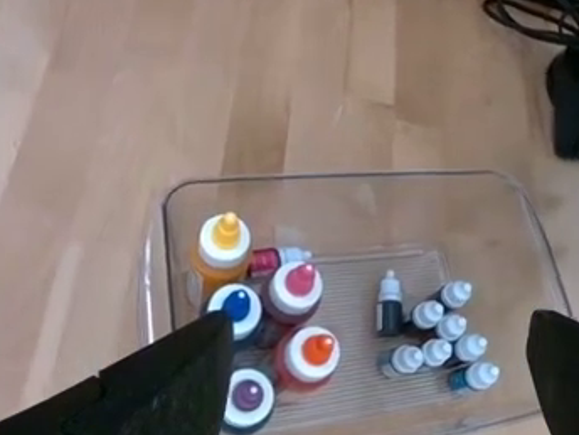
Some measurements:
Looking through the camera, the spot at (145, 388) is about 70 mm away.
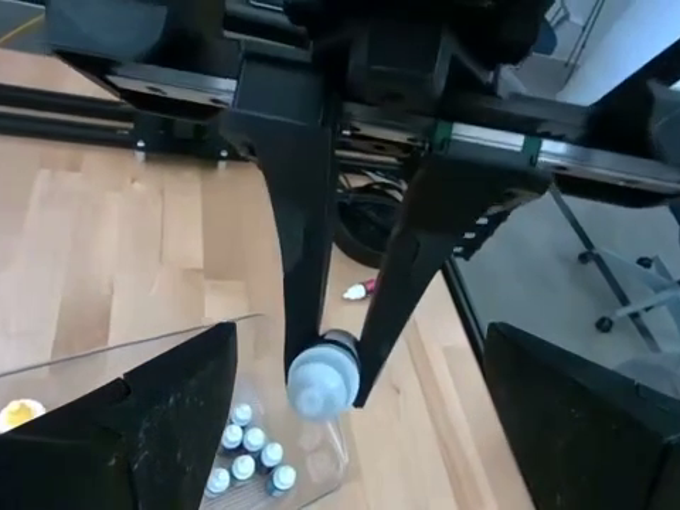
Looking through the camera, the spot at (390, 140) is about 143 mm away.
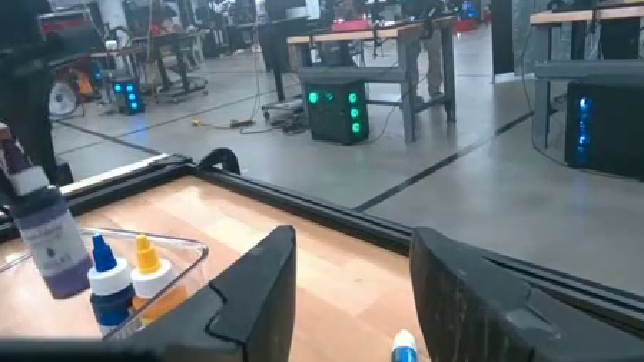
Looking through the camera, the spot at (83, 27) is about 328 mm away.
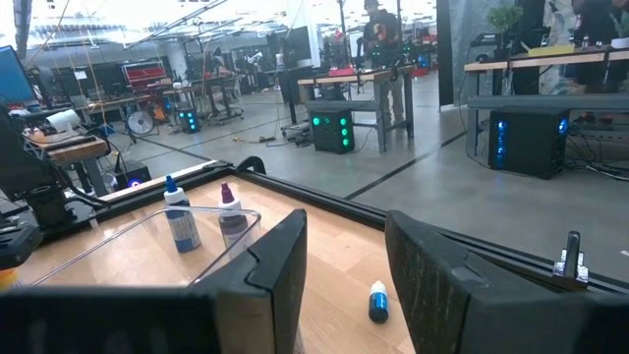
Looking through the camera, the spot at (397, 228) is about 92 mm away.
